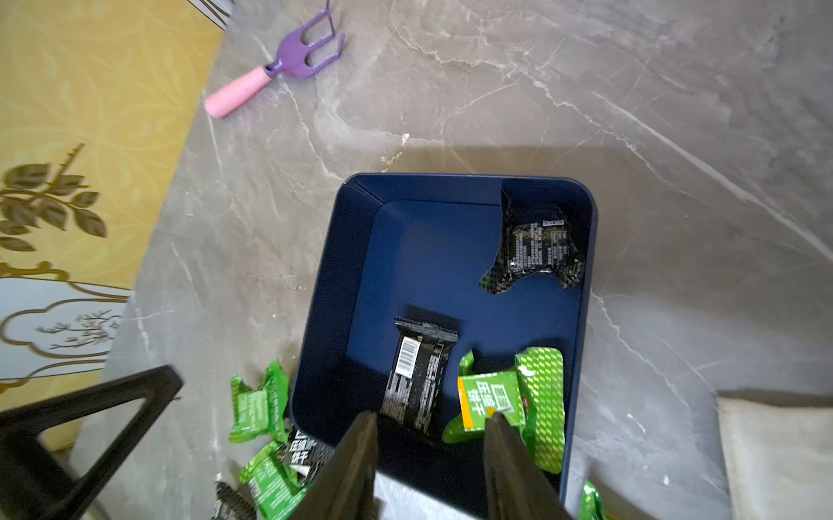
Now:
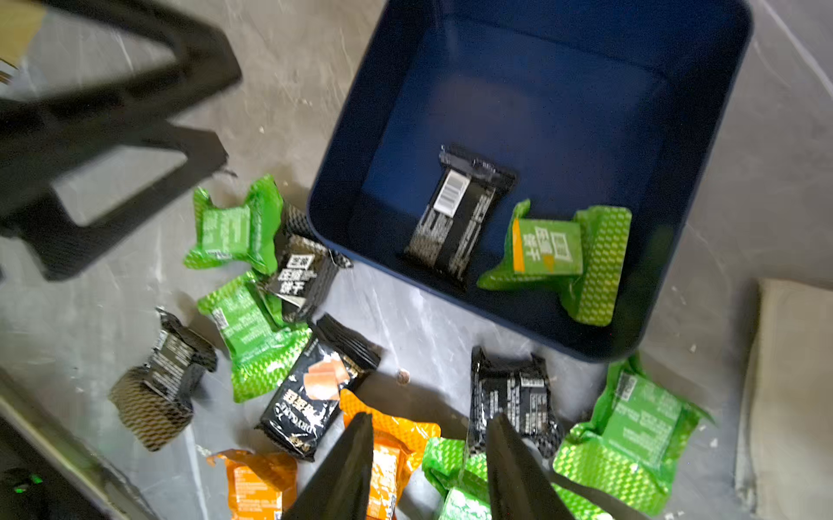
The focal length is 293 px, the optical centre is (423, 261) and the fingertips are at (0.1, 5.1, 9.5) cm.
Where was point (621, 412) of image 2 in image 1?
out of view
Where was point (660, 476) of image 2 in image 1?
out of view
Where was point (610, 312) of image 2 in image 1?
[561, 456]
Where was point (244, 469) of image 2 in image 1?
out of view
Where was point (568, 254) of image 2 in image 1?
[509, 404]
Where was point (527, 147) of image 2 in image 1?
[466, 298]
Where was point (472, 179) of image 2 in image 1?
[422, 341]
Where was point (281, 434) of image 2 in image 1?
out of view
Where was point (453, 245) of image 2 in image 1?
[416, 403]
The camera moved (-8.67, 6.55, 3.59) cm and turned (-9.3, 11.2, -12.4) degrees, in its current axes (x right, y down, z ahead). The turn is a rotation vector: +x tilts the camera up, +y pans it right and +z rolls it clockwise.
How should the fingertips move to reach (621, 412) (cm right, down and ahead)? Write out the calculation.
Match in image 1: out of view, so can't triangulate
Depth by eye ~ 16.9 cm
Right of the camera ~ 11.4 cm
Down from the camera ~ 8.1 cm
Offset = (right, down, depth) - fingertips = (11.4, 8.1, 16.9) - (0.1, 5.1, 9.5) = (11.3, 3.0, 7.4) cm
Between the fingers? no
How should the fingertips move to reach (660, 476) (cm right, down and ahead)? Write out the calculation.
Match in image 1: out of view, so can't triangulate
Depth by eye ~ 16.6 cm
Right of the camera ~ 13.4 cm
Down from the camera ~ 11.4 cm
Offset = (right, down, depth) - fingertips = (13.4, 11.4, 16.6) - (0.1, 5.1, 9.5) = (13.3, 6.3, 7.1) cm
Between the fingers? no
